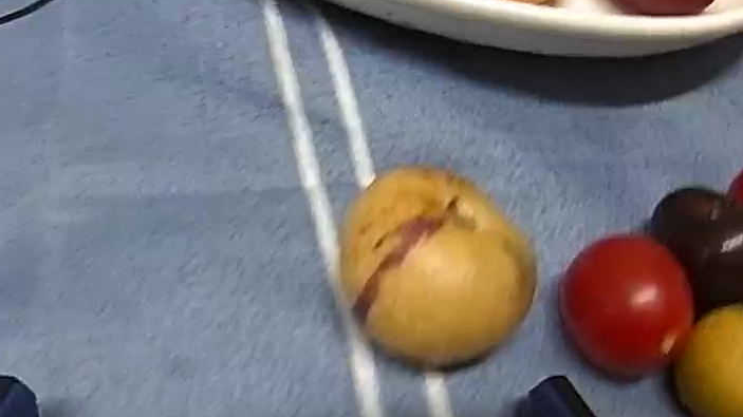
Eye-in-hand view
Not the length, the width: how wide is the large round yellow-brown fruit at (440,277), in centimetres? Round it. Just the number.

4

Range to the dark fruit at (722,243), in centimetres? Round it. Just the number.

11

